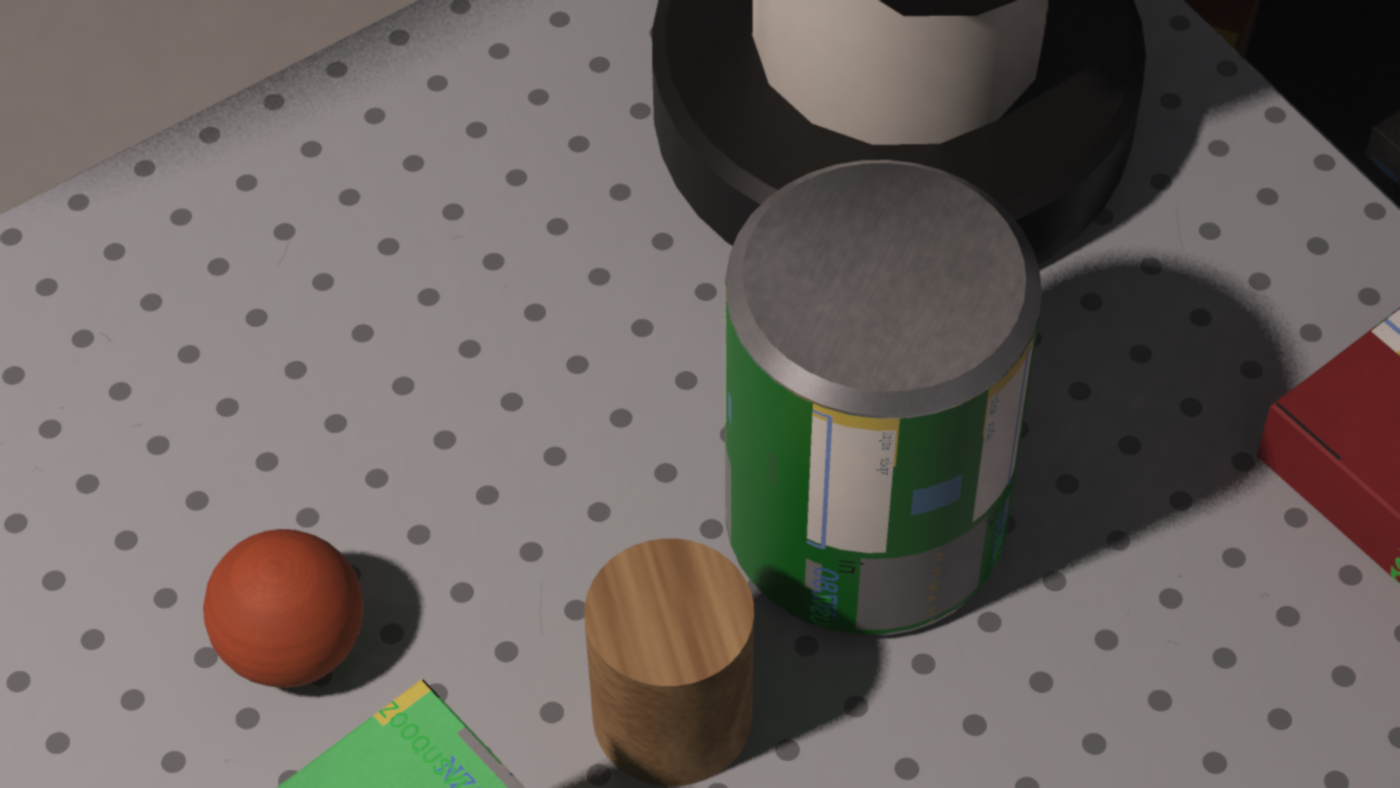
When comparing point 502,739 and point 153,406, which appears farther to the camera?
point 153,406

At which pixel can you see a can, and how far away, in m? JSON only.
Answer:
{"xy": [875, 393], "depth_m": 0.668}

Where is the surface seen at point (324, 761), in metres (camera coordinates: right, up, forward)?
(-0.082, -0.081, 0.647)

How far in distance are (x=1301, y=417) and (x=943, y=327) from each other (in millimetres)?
134

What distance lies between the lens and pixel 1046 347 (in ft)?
2.650

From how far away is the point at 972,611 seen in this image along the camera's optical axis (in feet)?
2.498

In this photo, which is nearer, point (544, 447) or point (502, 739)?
point (502, 739)

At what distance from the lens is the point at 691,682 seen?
691 mm

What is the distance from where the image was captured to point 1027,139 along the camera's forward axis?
31.64 inches

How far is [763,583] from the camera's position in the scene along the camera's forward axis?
0.755 m

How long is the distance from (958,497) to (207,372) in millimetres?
222

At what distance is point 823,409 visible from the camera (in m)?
0.671

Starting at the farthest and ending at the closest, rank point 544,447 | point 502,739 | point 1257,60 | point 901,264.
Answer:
point 1257,60 → point 544,447 → point 502,739 → point 901,264

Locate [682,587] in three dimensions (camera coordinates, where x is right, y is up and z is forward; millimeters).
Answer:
(-4, -46, 705)

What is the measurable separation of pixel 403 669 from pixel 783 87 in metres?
0.192

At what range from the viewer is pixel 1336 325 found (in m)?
0.811

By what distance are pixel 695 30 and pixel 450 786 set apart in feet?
0.877

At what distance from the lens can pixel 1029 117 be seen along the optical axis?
0.808 metres
